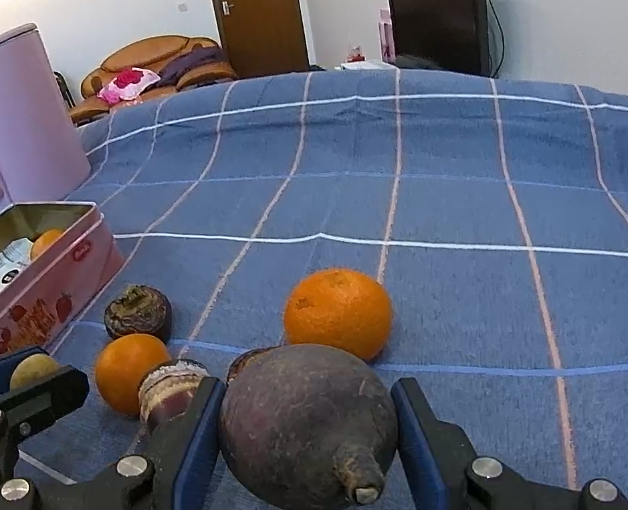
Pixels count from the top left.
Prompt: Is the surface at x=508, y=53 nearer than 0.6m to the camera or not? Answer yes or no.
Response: No.

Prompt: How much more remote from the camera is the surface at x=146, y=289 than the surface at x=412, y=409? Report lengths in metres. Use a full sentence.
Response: Measured from the camera, the surface at x=146, y=289 sits behind the surface at x=412, y=409 by 0.114m.

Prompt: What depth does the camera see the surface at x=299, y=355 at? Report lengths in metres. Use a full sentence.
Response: In this image, the depth of the surface at x=299, y=355 is roughly 0.101m.

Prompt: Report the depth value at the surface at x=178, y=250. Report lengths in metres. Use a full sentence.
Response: The distance from the camera to the surface at x=178, y=250 is 0.269m.

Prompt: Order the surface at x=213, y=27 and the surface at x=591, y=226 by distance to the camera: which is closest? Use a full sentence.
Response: Between the surface at x=591, y=226 and the surface at x=213, y=27, the nearer to the camera turns out to be the surface at x=591, y=226.

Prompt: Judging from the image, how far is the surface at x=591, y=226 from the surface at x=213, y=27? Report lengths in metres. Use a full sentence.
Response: The straight-line distance between the surface at x=591, y=226 and the surface at x=213, y=27 is 4.250m.

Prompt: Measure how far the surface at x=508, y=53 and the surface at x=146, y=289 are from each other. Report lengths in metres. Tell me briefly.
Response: Straight-line distance, the surface at x=508, y=53 to the surface at x=146, y=289: 1.631m.

